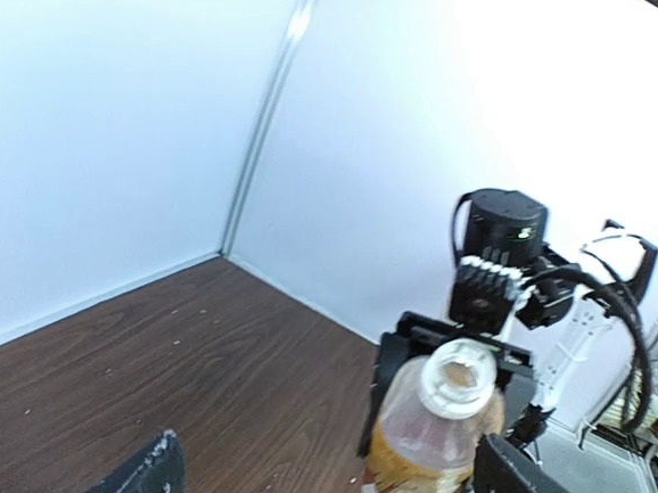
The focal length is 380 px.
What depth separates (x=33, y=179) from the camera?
419 millimetres

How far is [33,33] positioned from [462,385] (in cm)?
55.7

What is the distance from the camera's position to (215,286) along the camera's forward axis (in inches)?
31.38

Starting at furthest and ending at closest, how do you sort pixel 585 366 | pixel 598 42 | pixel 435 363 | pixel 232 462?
pixel 585 366 → pixel 598 42 → pixel 232 462 → pixel 435 363

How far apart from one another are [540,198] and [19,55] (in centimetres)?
88.9

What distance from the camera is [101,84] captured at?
46.0 cm

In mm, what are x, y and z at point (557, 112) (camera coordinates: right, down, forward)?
(453, -270, 640)

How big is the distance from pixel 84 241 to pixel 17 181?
0.177 m

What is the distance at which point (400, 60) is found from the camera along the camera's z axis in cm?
74.2

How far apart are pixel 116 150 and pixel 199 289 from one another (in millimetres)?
340

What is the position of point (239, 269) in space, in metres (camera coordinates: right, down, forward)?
(-0.215, 0.054, 0.903)

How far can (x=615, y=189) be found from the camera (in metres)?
0.620

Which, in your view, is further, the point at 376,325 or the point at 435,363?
the point at 376,325

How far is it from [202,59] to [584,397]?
42.50 inches

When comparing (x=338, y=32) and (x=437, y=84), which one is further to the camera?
(x=338, y=32)

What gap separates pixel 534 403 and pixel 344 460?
0.315m

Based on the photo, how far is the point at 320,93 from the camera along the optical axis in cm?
82.4

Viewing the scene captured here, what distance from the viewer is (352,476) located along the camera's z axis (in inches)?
18.76

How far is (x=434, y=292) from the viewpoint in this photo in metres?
0.811

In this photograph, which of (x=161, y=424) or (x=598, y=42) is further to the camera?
(x=598, y=42)

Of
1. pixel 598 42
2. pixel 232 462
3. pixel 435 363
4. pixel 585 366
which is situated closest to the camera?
pixel 435 363

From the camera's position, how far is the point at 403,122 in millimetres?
768

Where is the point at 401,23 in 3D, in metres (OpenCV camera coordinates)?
(0.156, -0.481, 0.722)
